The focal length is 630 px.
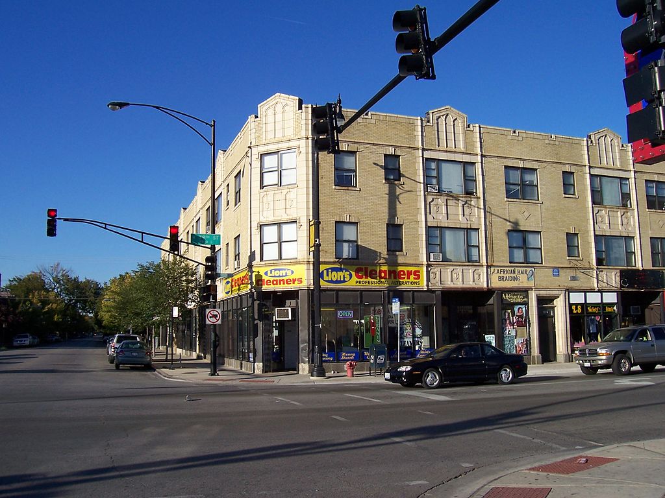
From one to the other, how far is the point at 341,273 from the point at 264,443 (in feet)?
57.3

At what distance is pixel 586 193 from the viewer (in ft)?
108

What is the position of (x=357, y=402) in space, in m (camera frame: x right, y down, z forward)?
(0.64, 3.94, 16.11)

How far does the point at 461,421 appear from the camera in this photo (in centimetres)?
1270

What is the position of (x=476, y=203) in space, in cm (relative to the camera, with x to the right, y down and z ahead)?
(702, -222, 3047)

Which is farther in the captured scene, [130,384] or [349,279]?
[349,279]

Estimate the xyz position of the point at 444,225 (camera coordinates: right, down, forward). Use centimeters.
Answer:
(529, -109, 2961)

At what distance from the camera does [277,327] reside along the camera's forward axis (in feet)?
92.9

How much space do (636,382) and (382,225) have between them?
41.0 ft

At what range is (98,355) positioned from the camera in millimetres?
52219

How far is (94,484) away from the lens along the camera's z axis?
7680mm

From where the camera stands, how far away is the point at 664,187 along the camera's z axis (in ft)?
116

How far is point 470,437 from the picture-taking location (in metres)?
11.0

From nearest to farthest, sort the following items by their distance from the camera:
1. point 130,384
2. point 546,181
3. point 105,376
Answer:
point 130,384 < point 105,376 < point 546,181

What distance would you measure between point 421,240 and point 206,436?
63.9ft

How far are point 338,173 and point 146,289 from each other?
17.0 m

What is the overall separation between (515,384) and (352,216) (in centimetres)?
1079

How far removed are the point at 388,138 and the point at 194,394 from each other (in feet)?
51.3

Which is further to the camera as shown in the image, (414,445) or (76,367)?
(76,367)

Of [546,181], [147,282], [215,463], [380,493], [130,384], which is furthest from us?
[147,282]

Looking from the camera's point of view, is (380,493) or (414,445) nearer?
(380,493)

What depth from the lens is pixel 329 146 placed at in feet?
50.5

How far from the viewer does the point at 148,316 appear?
3925 cm
